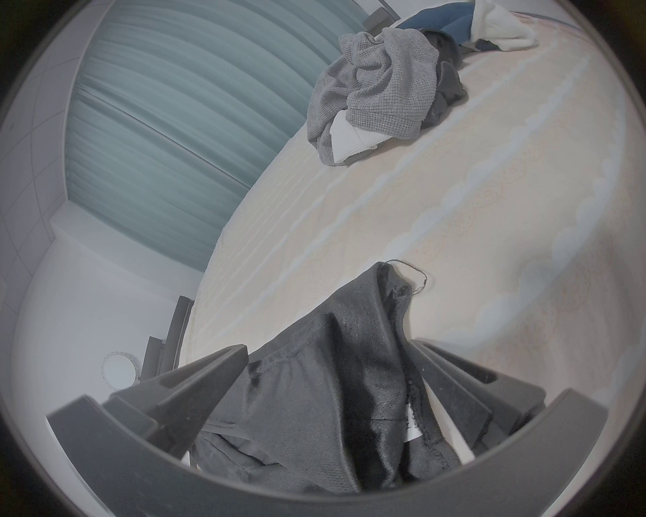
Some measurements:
**Estimate depth: pixel column 398, row 317. (Unit: centimeters)**
9.9 cm

**Depth estimate for pixel column 187, row 210, please. (Unit: centimeters)**
152.0 cm

**Depth to pixel column 203, row 119, please. (Unit: centimeters)**
96.8 cm

**Find the real distance, not the image one, between pixel column 187, row 210 and pixel column 180, row 167. (Unit: centimeters)**
47.2 cm

**What depth does the camera see pixel column 387, row 316 at, in centimeters?**
10.3 cm

**Out of pixel column 300, row 313 and pixel column 180, row 167, which one is the farther away?**
pixel column 180, row 167

